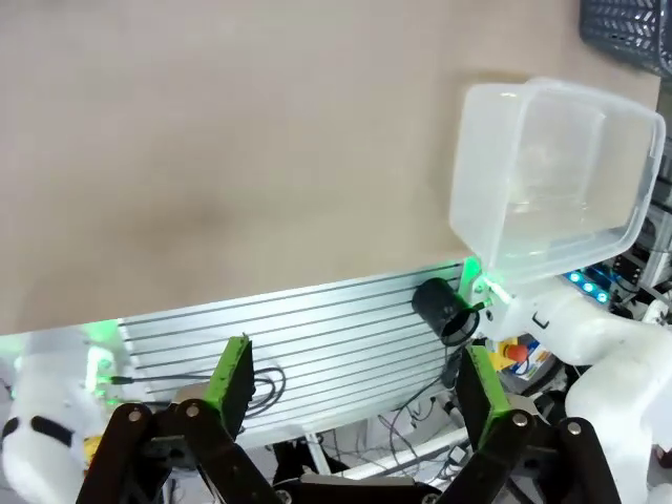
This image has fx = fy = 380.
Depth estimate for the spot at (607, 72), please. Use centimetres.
40 cm
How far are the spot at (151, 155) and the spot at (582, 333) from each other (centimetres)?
62 cm
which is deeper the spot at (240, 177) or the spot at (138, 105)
The spot at (240, 177)
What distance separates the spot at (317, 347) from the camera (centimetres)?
65 cm
